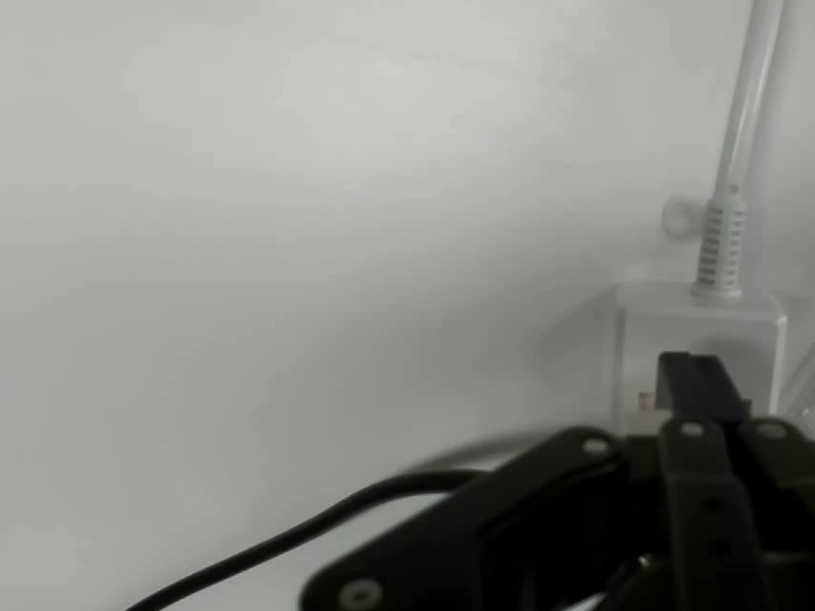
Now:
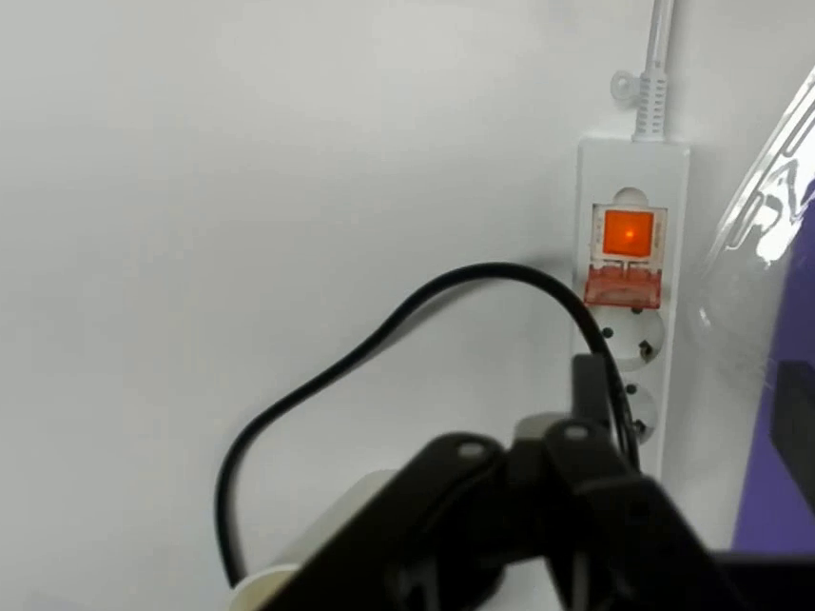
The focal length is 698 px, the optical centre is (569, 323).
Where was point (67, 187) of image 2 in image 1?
out of view
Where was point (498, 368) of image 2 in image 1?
hidden
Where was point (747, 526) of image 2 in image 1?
out of view
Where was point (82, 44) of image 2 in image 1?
out of view
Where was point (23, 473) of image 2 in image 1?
out of view
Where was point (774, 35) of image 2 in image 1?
out of view
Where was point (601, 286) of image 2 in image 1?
hidden
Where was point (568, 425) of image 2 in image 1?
on the gripper
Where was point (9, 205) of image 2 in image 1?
out of view
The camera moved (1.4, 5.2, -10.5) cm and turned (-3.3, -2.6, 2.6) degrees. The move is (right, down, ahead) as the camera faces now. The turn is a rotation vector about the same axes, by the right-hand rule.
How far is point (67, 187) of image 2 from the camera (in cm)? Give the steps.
In image 1: out of view, so can't triangulate
Depth by eye ~ 37.2 cm
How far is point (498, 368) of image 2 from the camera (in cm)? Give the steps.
In image 1: hidden, so can't triangulate
Depth by eye ~ 38.0 cm
